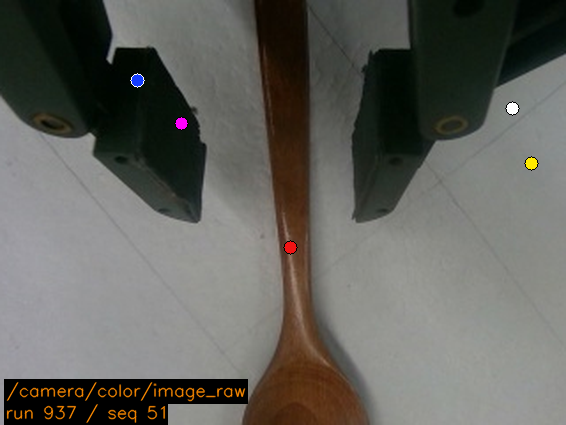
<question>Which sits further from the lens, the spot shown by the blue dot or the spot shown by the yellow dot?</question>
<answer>the spot shown by the yellow dot</answer>
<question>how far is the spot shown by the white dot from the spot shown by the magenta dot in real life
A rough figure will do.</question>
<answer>106 mm</answer>
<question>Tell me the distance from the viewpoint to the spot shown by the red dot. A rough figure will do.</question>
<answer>120 mm</answer>
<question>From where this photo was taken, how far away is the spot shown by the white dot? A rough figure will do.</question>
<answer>122 mm</answer>
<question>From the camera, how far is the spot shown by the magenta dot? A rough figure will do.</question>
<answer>86 mm</answer>
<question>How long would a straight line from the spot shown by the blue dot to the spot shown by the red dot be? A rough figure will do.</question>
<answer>66 mm</answer>
